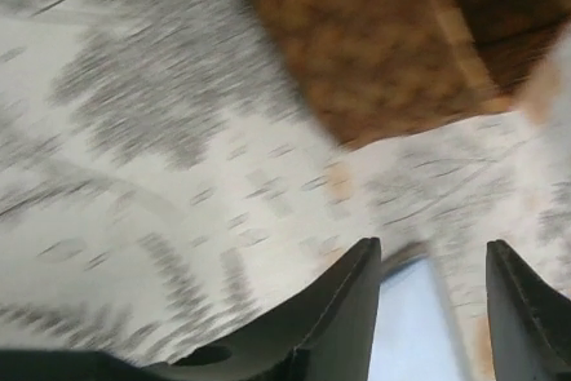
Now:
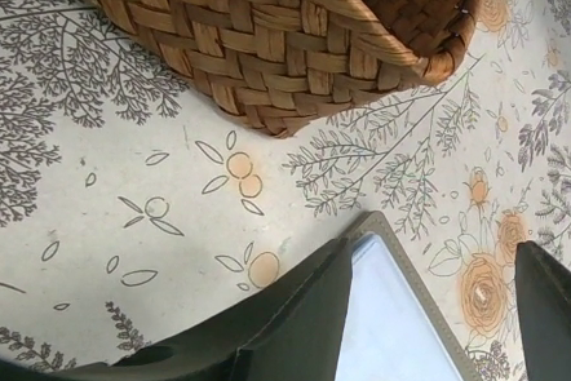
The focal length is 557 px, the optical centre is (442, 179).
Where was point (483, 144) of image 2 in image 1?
[514, 213]
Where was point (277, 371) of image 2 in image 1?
on the gripper
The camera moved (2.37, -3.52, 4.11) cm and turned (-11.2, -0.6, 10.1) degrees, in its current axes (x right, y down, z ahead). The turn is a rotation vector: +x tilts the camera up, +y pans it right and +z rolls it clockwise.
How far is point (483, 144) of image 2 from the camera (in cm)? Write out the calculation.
Match in image 1: (514, 213)
Lens distortion: small
With the camera's turn undone = (514, 213) rotated by (11.2, 0.6, -10.1) degrees = (516, 90)
Shift in y = 90 - 144 = -54 px
Pixels from centre = 90 - 179 = -89 px
Depth = (focal length · move down - pixels from centre · move ahead) / shift = (557 · (-3.52) - (-89) · 4.11) / (-54) = (-1960.64 - (-365.79)) / (-54) = -1594.85 / (-54) = 29.5 cm
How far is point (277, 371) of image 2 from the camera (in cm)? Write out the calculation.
Match in image 1: it moves with the camera, so can't triangulate
Depth ≈ 8.0 cm
